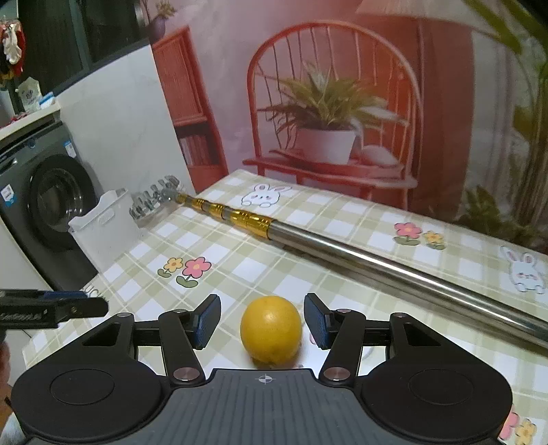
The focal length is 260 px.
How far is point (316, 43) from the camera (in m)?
0.417
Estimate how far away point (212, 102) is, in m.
0.656
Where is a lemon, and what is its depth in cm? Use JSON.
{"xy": [271, 329], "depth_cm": 20.4}
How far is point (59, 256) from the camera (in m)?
1.003
